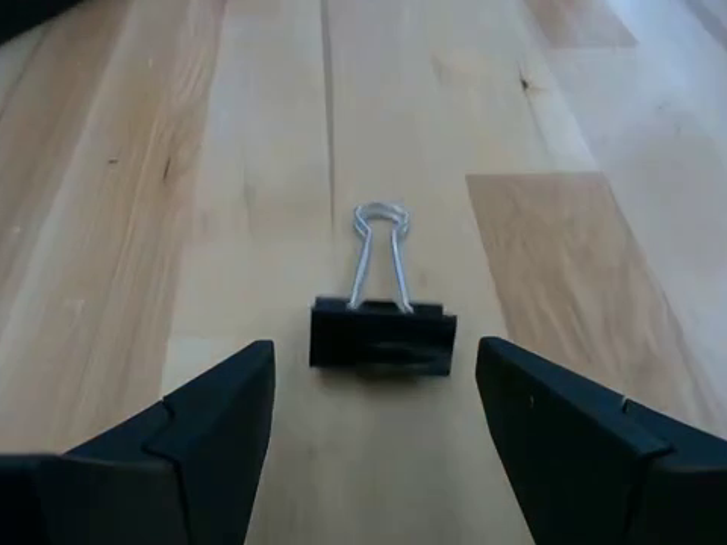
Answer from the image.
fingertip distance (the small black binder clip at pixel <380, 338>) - 9 millimetres
